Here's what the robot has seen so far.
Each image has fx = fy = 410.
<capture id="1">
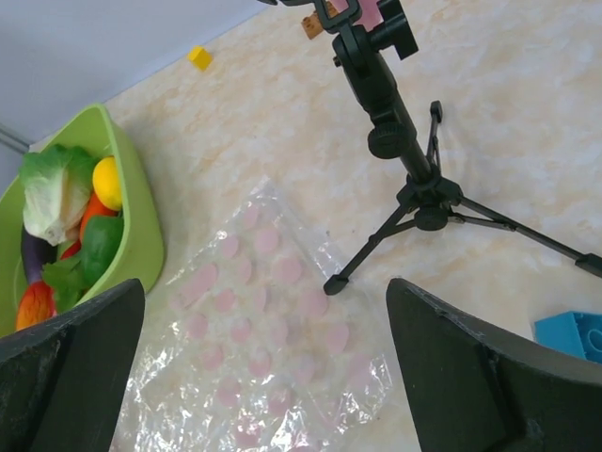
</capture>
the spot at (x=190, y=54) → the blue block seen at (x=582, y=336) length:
602mm
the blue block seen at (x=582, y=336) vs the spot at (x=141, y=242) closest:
The blue block seen at (x=582, y=336)
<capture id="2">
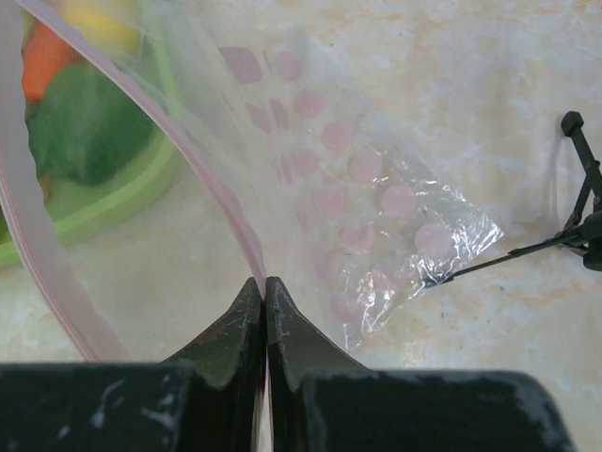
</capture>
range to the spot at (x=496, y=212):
346mm
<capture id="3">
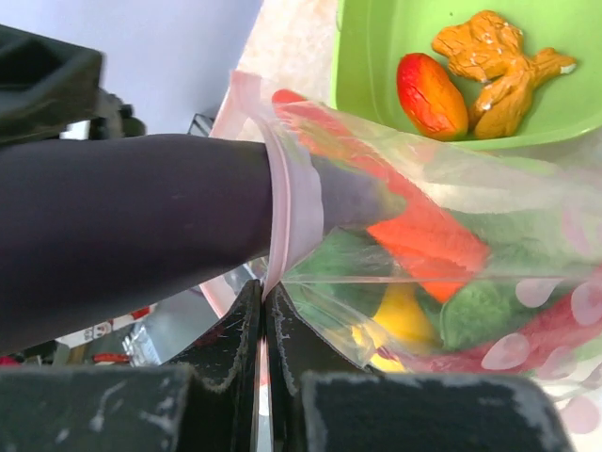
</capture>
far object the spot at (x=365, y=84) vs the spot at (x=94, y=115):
The spot at (x=365, y=84)
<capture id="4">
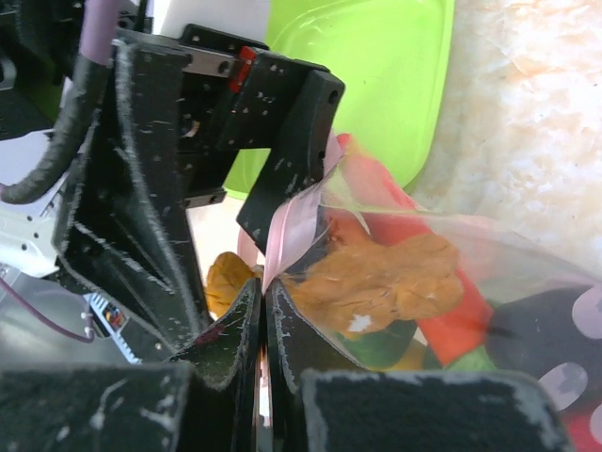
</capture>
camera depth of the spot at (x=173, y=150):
139mm
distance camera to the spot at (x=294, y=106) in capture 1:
488mm
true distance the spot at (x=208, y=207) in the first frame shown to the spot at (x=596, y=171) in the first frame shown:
376mm
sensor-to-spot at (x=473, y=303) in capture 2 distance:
326mm
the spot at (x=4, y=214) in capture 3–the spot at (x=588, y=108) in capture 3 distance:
417mm
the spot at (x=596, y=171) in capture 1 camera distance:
301mm
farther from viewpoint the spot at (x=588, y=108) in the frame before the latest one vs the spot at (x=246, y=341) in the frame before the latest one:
The spot at (x=588, y=108) in the frame before the latest one
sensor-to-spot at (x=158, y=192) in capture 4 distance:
137mm
